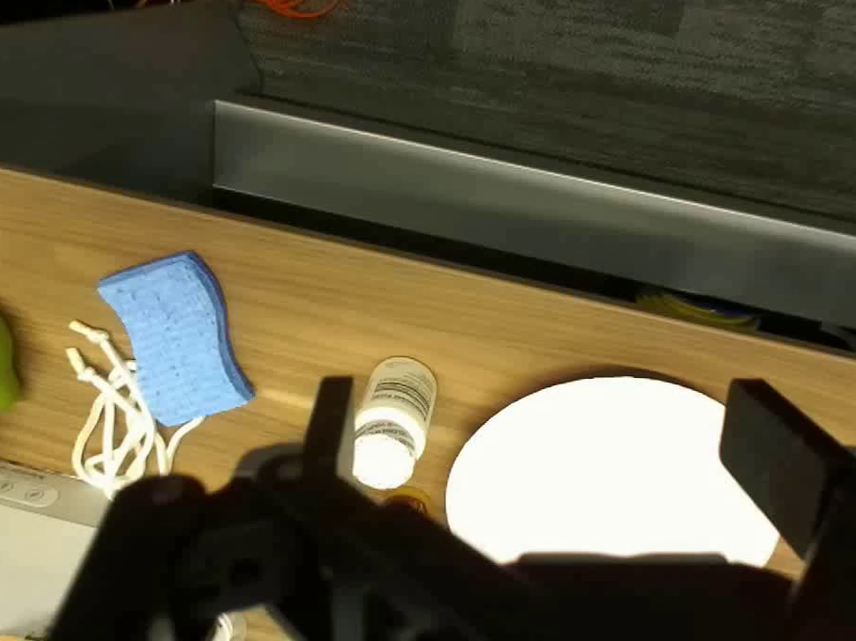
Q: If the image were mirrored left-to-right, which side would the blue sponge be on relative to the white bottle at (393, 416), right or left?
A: right
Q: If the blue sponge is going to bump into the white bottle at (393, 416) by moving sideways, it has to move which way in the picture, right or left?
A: right
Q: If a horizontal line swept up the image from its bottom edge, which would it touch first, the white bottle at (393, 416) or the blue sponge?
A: the white bottle
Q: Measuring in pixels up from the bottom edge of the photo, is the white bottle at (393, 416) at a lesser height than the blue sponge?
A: yes
